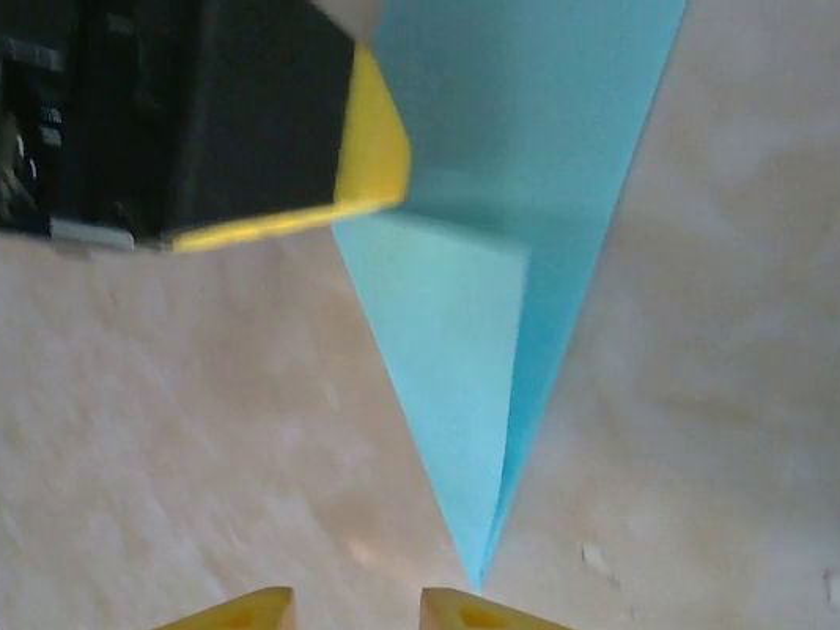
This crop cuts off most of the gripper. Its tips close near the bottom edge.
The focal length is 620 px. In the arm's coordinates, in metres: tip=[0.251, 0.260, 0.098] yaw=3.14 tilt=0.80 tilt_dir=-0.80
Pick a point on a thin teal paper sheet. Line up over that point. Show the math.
Thin teal paper sheet: pixel (524, 95)
Going straight down, the gripper lands at: (553, 540)
Error right in the image ~ -0.003 m
Error up in the image ~ 0.125 m
Image right, in the arm's axes = (cos(yaw), sin(yaw)) = (cos(3.14), sin(3.14)) = (-1.000, 0.002)
Image up, in the arm's axes = (-sin(yaw), cos(yaw)) = (-0.002, -1.000)
Move = error right * image right + error up * image up = -0.003 * (-1.000, 0.002) + 0.125 * (-0.002, -1.000) = (0.003, -0.125) m
Goal = tip + move = (0.251, 0.260) + (0.003, -0.125) = (0.254, 0.135) m
Length of the move = sqrt(0.003**2 + (-0.125)**2) = 0.125 m
Lined up before moving (within 0.02 m)? 0.125 >= 0.02, so no
